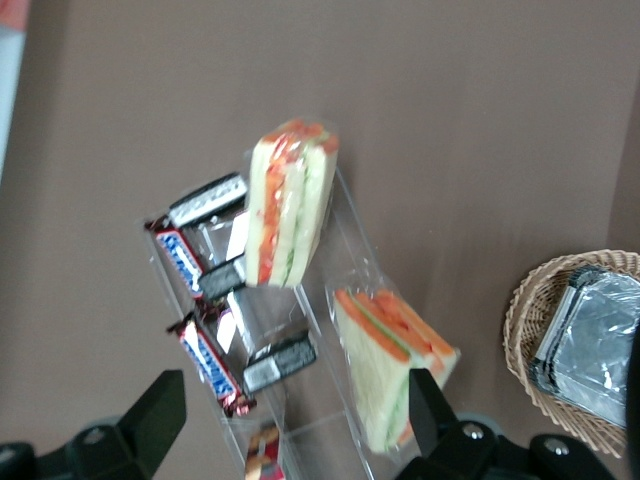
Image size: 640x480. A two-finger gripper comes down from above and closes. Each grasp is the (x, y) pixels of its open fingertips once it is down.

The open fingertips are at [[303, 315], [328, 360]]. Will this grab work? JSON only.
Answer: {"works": false, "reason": "blocked"}

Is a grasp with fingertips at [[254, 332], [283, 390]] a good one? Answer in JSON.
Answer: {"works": true}

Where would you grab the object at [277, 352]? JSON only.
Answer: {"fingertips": [[269, 332], [292, 378]]}

